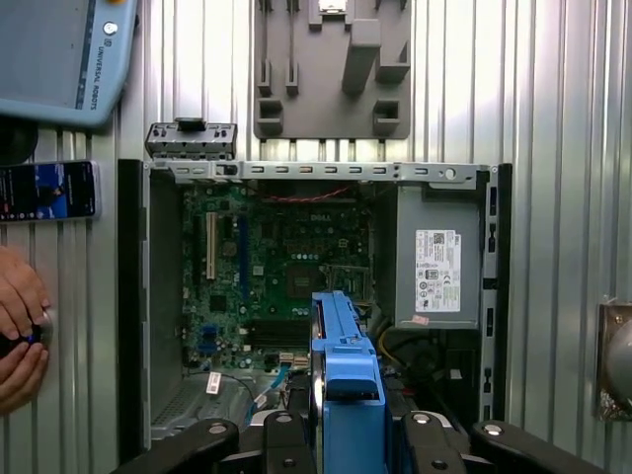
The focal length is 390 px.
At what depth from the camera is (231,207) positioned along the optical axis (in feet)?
1.67

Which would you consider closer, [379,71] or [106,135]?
[379,71]

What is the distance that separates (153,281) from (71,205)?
233mm

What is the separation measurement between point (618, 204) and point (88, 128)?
727 millimetres

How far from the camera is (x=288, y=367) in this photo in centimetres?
50.2

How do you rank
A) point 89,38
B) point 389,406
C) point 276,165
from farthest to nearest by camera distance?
point 89,38, point 276,165, point 389,406

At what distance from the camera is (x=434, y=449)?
95 millimetres

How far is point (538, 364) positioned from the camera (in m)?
0.53

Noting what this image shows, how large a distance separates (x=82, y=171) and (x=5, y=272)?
0.520 feet

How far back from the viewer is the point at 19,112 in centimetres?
49.2

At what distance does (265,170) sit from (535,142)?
38.8 cm

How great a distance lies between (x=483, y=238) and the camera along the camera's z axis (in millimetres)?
359

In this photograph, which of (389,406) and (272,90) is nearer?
(389,406)

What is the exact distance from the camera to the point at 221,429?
105 millimetres

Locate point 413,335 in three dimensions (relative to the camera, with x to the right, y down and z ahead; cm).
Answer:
(13.0, 12.4, 51.9)

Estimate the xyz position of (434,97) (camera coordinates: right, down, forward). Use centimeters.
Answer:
(15.9, -19.4, 52.2)

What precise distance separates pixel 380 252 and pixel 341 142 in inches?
6.40

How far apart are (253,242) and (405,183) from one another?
0.23 m

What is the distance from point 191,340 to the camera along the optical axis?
512 mm

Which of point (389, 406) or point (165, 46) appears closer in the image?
point (389, 406)

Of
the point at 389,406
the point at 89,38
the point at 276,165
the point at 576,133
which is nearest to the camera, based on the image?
the point at 389,406

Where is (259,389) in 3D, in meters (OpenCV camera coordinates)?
(-0.072, 0.188, 0.495)

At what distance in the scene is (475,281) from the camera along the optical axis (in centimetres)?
36.5
